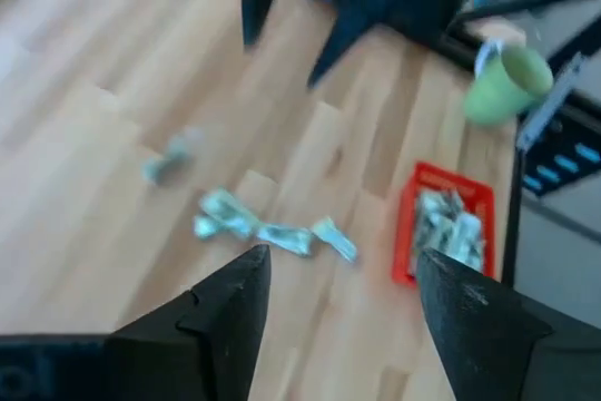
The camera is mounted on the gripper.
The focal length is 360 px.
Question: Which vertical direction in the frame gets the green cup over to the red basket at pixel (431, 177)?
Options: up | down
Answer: down

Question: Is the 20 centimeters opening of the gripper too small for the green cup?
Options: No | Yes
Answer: No

